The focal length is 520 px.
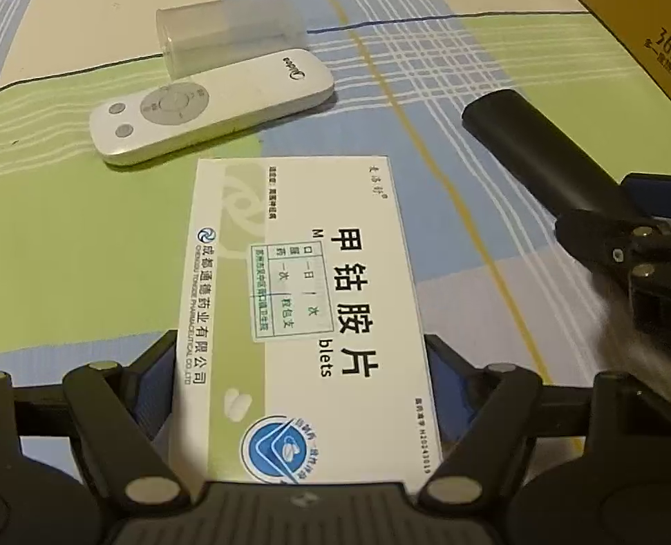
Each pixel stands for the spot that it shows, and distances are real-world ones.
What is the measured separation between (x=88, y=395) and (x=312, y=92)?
0.176 meters

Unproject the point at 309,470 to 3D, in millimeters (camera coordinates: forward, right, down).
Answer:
(120, -6, 49)

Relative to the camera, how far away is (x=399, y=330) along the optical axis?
0.466ft

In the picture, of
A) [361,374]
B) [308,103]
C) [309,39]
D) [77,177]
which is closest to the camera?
[361,374]

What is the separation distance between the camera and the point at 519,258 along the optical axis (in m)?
0.194

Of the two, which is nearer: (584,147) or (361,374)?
(361,374)

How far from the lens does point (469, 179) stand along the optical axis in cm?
21.6

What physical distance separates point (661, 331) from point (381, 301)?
8.3 cm

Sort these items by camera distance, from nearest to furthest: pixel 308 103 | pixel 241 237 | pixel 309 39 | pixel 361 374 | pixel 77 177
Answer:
pixel 361 374, pixel 241 237, pixel 77 177, pixel 308 103, pixel 309 39

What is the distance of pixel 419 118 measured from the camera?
9.27 inches

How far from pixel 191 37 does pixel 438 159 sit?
0.132 metres

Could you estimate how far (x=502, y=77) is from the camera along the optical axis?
26.0 centimetres

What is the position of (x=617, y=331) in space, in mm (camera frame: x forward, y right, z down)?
(178, 109, 25)

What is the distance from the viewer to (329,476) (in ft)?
0.392

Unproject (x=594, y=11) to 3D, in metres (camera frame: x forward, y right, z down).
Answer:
(0.312, 0.197, -0.187)

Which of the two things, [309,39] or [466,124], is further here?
[309,39]

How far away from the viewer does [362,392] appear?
131mm

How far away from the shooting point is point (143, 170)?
0.208 meters

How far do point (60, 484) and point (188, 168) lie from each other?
17.1cm

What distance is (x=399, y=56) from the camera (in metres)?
0.263

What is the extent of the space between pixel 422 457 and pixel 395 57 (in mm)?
215

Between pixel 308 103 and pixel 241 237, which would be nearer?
pixel 241 237

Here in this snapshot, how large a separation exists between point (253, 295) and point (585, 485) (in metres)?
0.105
